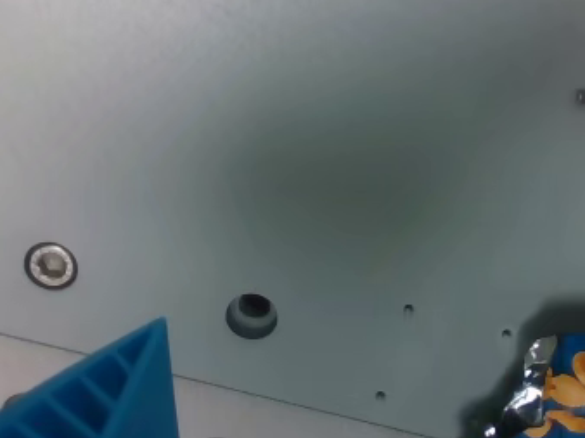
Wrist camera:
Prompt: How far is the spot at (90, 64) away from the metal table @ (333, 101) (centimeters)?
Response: 7.7cm.

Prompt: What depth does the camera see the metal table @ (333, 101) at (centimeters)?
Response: 34.1cm.

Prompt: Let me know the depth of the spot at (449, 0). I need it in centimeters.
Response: 32.7cm.

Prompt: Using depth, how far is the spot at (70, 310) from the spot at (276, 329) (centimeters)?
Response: 7.2cm.

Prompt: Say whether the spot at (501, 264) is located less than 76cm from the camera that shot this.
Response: Yes.

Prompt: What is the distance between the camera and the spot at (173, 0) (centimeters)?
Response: 33.3cm.

